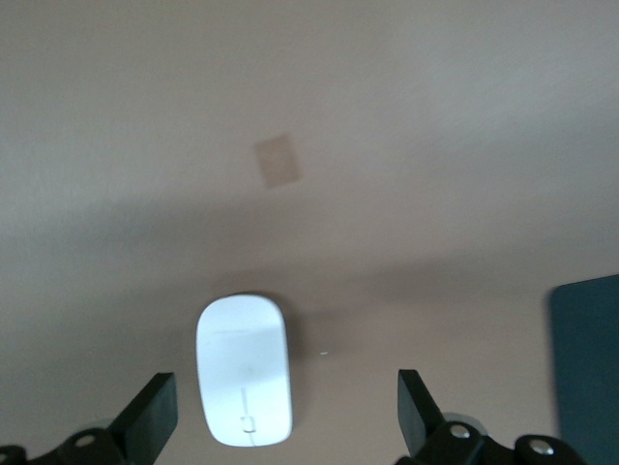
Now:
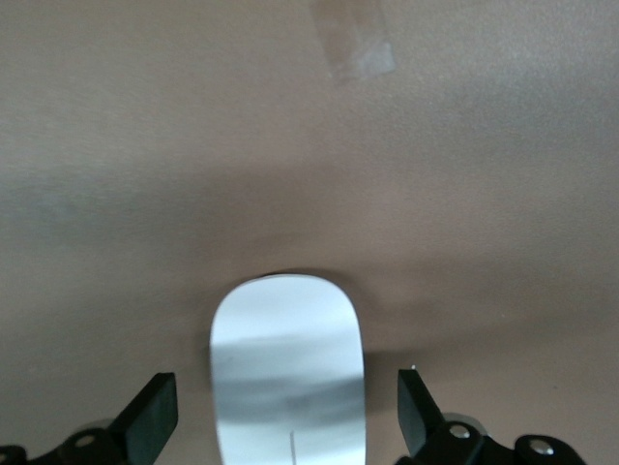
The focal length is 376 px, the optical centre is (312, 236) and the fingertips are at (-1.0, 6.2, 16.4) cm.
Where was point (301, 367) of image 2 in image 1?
[251, 348]
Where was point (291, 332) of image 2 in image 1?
[246, 328]
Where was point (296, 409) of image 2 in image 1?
[247, 374]
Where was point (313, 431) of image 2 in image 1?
[257, 386]
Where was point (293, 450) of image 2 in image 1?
[244, 399]
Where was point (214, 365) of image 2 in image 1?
[198, 348]
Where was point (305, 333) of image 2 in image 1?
[254, 329]
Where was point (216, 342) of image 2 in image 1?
[200, 333]
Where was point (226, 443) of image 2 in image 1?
[206, 398]
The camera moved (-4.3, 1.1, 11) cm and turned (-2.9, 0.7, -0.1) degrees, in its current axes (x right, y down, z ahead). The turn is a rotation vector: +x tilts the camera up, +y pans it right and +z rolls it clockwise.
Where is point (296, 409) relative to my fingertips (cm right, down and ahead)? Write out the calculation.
Match in image 1: (247, 374)
Lens distortion: small
Corrected for the turn = (247, 374) rotated by (2.9, -0.7, 0.1) degrees = (243, 353)
Parallax in y = 353 - 409 = -56 px
Pixels from centre = 353 - 236 = 117 px
Depth = (focal length * move down - pixels from centre * move ahead) / parallax = (376 * 1.1 - 117 * 11) / (-56) = (413.6 - 1287) / (-56) = -873.4 / (-56) = 15.6 cm
Right of the camera = (x - centre x) * depth / focal length = (296 - 312) * 15.6 / 376 = -0.7 cm
Down from the camera = (y - centre y) * depth / focal length = (409 - 236) * 15.6 / 376 = 7.2 cm
Offset = (right, down, depth) - fingertips = (-0.7, 7.2, 15.6) - (-1.0, 6.2, 16.4) = (0.3, 1.0, -0.8) cm
Would closing now pinch that exact spot? yes
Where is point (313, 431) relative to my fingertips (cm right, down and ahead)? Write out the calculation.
Match in image 1: (257, 386)
Lens distortion: small
Corrected for the turn = (257, 386) rotated by (2.9, -0.7, 0.1) degrees = (253, 365)
Parallax in y = 365 - 431 = -66 px
Pixels from centre = 365 - 236 = 129 px
Depth = (focal length * move down - pixels from centre * move ahead) / parallax = (376 * 1.1 - 129 * 11) / (-66) = (413.6 - 1419) / (-66) = -1005.4 / (-66) = 15.2 cm
Right of the camera = (x - centre x) * depth / focal length = (313 - 312) * 15.2 / 376 = 0.0 cm
Down from the camera = (y - centre y) * depth / focal length = (431 - 236) * 15.2 / 376 = 7.9 cm
Offset = (right, down, depth) - fingertips = (0.0, 7.9, 15.2) - (-1.0, 6.2, 16.4) = (1.0, 1.7, -1.2) cm
Would closing now pinch that exact spot? maybe
